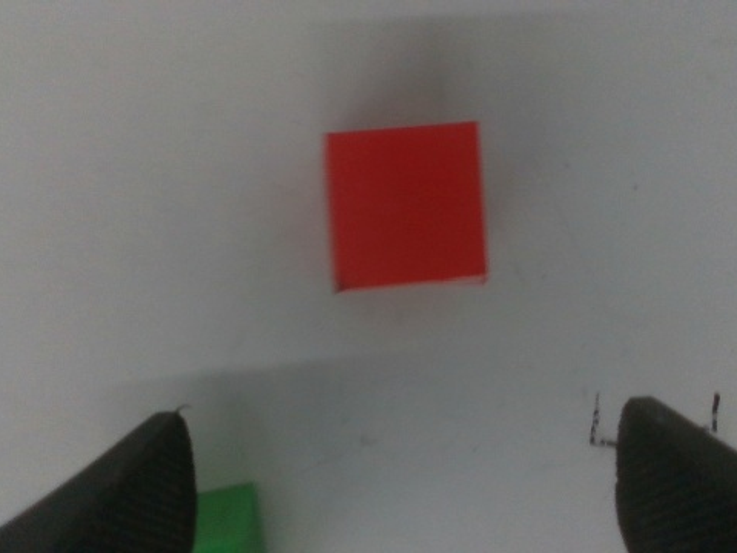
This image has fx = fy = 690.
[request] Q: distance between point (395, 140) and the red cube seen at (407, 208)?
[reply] Around 0.022 metres, point to point.
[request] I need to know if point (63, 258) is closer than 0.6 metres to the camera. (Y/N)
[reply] Y
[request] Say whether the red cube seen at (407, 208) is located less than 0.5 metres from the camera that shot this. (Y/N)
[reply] Y
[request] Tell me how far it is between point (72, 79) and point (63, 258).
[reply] Roughly 0.066 metres in a straight line.
